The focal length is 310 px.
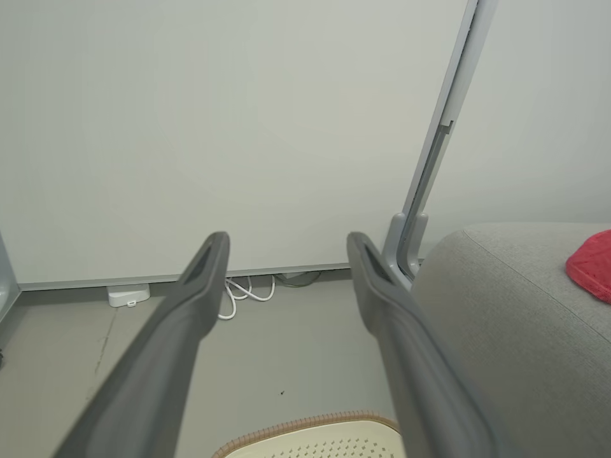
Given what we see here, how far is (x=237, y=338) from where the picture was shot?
0.722 metres

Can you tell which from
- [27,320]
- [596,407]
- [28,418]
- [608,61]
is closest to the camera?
[596,407]

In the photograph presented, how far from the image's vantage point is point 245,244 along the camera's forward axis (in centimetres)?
77.9

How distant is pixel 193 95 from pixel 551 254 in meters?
0.689

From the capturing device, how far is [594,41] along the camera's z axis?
2.531 ft

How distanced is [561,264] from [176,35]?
743 mm

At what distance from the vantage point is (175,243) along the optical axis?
2.365 feet

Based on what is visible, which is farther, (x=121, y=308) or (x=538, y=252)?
(x=121, y=308)

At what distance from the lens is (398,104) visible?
71.5cm

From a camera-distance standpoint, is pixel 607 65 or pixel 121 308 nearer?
pixel 121 308

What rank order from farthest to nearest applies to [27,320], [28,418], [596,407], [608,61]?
[608,61]
[27,320]
[28,418]
[596,407]

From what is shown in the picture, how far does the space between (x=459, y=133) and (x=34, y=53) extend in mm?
912

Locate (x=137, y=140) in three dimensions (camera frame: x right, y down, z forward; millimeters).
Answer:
(-326, -173, 587)

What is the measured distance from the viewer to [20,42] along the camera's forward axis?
1.504 feet

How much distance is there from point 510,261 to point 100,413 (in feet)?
1.959

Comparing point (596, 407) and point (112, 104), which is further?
point (112, 104)

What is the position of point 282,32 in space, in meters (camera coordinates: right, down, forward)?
(-0.043, -0.372, 0.570)

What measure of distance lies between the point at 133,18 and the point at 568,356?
0.817 meters

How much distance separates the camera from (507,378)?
0.470 metres

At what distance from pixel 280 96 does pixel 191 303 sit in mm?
623

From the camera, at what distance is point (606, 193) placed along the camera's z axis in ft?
3.696

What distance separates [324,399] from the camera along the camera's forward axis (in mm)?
622

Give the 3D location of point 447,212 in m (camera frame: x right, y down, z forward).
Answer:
(0.427, -0.050, 0.941)
